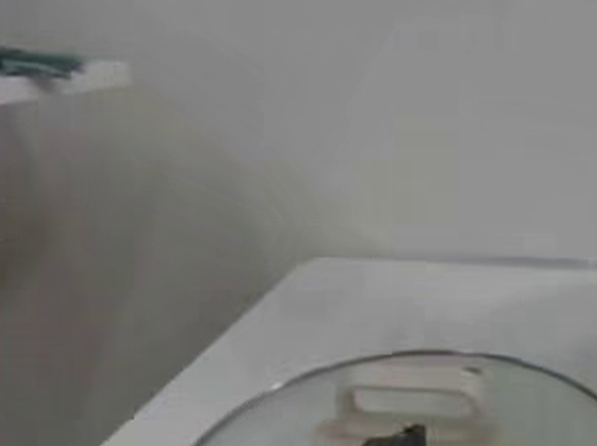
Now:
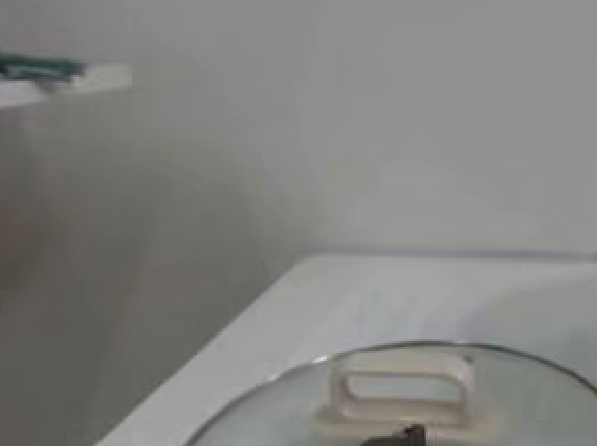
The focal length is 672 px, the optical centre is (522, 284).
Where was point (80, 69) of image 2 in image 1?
[78, 66]
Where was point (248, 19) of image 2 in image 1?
[254, 17]
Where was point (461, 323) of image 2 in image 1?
[469, 332]
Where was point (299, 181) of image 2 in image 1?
[302, 183]
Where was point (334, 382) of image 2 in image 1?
[340, 395]
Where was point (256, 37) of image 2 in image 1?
[262, 36]
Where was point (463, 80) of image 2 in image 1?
[472, 83]
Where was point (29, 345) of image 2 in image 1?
[24, 344]
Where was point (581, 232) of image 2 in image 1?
[588, 239]
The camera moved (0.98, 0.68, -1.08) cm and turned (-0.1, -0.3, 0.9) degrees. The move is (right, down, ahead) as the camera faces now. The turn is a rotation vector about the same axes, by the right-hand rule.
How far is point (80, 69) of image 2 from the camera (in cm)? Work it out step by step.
Match in image 1: (78, 66)
Lens distortion: small
Corrected for the turn = (78, 66) rotated by (0.1, 0.3, -0.9) degrees = (79, 72)
Shift in y = 72 - 69 = 3 px, too small to triangulate
Estimated depth ≈ 52.7 cm
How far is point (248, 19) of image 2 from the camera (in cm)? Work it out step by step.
Match in image 1: (254, 17)
Lens distortion: small
Corrected for the turn = (254, 17) rotated by (0.1, 0.3, -0.9) degrees = (254, 20)
Shift in x = 254 - 248 = 6 px, too small to triangulate
Estimated depth ≈ 67.6 cm
